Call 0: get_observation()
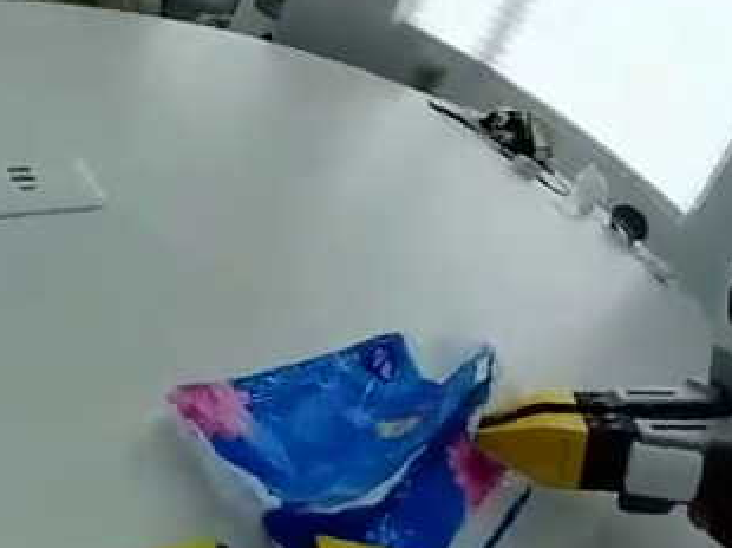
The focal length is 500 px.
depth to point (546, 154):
134.0 centimeters
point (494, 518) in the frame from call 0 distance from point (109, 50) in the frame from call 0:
54.7 centimeters
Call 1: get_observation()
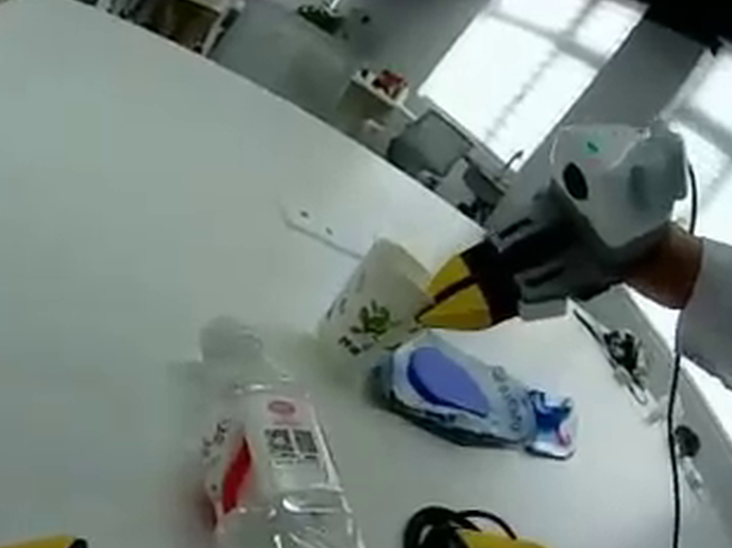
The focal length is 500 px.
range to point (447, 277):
33.0 centimeters
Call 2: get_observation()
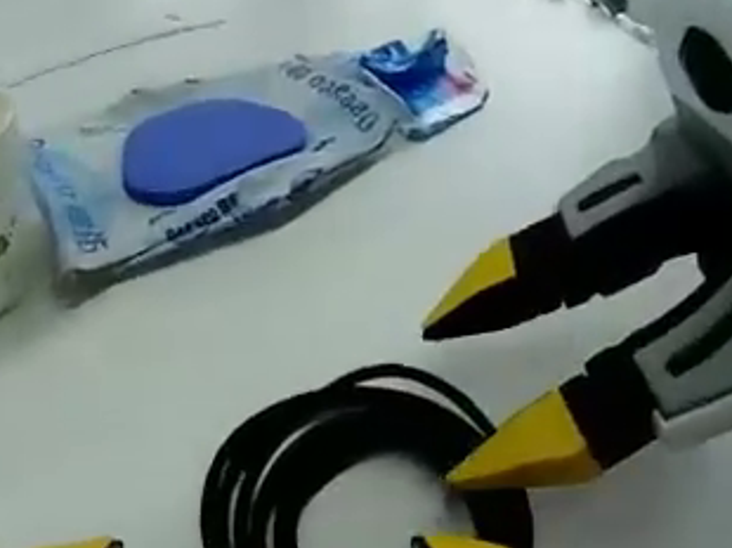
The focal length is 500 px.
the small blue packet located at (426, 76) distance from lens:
38.5 centimeters
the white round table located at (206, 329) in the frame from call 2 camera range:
18.9 centimeters
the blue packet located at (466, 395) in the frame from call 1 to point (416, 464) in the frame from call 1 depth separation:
11.4 centimeters
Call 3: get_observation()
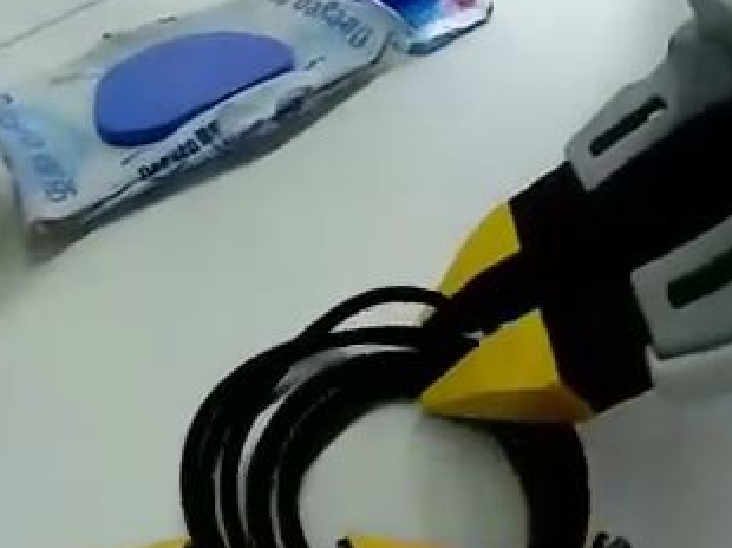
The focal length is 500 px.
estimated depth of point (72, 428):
12.4 centimeters
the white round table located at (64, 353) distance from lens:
13.8 centimeters
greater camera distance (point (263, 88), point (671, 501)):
point (263, 88)
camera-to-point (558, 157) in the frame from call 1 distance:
28.4 centimeters
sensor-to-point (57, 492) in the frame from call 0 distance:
11.1 centimeters
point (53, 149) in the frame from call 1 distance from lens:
33.5 centimeters
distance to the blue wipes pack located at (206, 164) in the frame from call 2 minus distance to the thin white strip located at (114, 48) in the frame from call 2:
-10.3 centimeters
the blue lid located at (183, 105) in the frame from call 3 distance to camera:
20.5 centimeters
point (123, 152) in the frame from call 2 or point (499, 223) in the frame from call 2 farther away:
point (499, 223) in the frame from call 2
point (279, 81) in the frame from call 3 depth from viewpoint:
22.1 centimeters
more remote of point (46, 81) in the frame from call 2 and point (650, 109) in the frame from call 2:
point (650, 109) in the frame from call 2
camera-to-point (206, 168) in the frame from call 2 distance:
23.7 centimeters
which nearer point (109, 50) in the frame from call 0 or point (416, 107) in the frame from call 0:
point (109, 50) in the frame from call 0
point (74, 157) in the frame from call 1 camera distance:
34.9 centimeters
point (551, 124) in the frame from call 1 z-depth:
342.4 centimeters
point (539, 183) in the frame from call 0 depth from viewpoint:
107.8 centimeters
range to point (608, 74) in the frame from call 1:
303.3 centimeters
